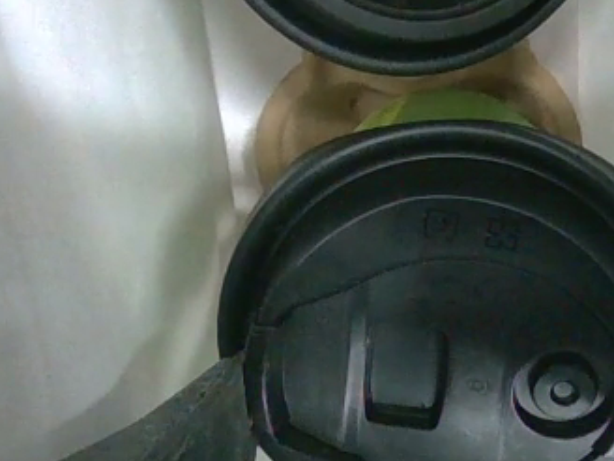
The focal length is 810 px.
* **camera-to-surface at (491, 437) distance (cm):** 14
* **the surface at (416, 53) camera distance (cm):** 16
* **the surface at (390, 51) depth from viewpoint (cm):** 16
